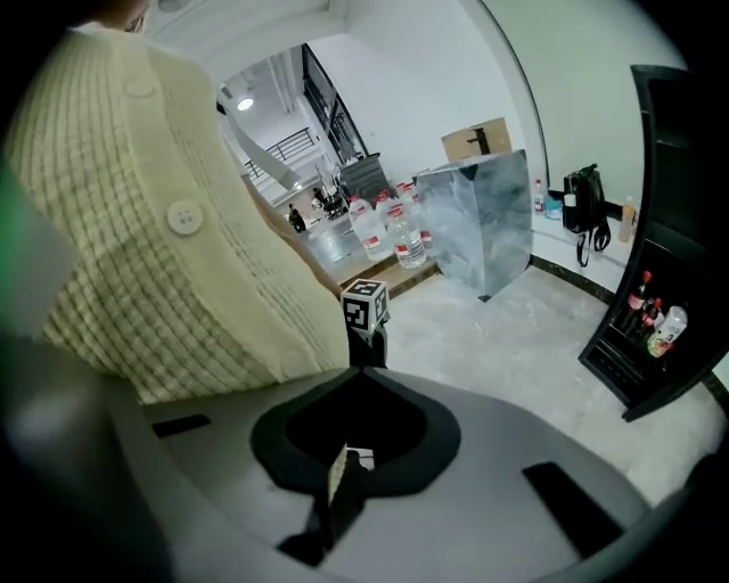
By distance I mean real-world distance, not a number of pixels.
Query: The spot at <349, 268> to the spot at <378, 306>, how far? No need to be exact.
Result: The direct distance between the spot at <349, 268> and the spot at <378, 306> works out to 1.5 m.
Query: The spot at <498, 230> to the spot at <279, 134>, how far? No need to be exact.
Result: The direct distance between the spot at <498, 230> and the spot at <279, 134> works out to 5.9 m.
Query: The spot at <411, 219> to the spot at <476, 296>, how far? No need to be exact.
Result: The direct distance between the spot at <411, 219> and the spot at <476, 296> works out to 0.8 m.
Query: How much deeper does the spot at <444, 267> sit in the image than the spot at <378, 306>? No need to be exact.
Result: Relative to the spot at <378, 306>, the spot at <444, 267> is further back by 0.9 m.
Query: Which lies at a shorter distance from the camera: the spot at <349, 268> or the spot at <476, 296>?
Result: Measured from the camera, the closer of the spot at <349, 268> and the spot at <476, 296> is the spot at <476, 296>.
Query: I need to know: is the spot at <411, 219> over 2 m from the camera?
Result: nope
